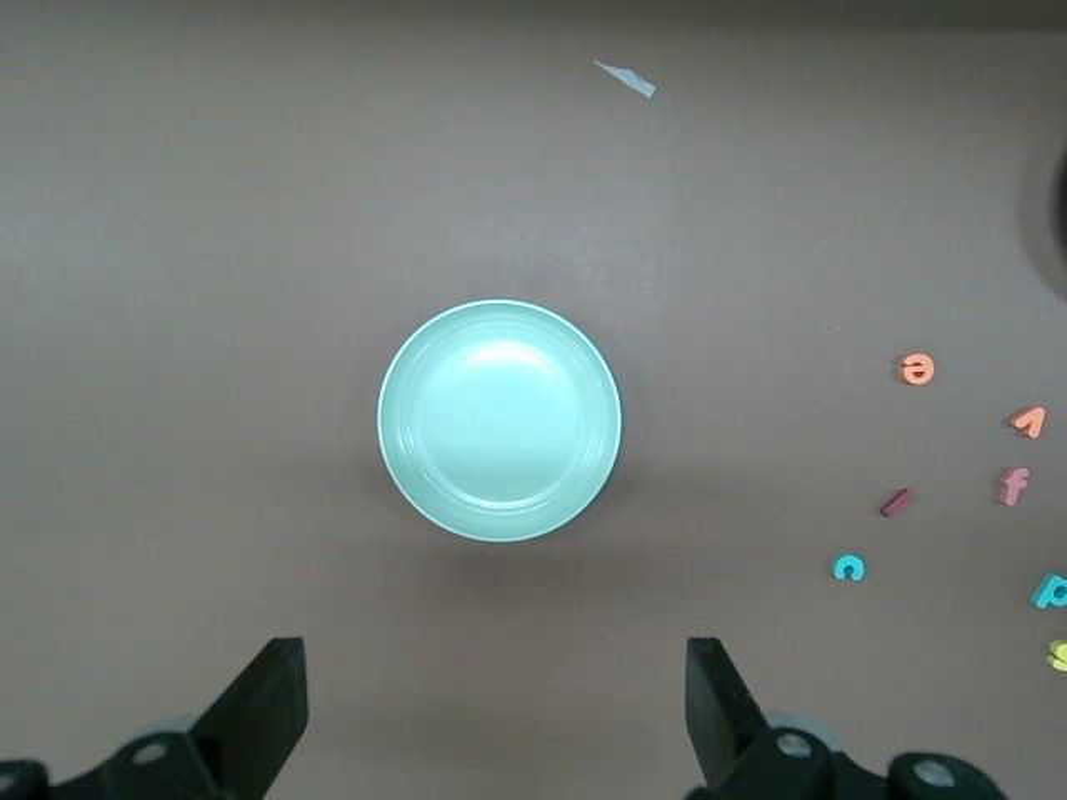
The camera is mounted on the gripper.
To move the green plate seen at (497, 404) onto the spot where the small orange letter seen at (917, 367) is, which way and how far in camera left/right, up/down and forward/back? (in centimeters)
34.7 right, 3.0 up, 1.0 back
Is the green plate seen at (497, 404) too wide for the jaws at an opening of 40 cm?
No
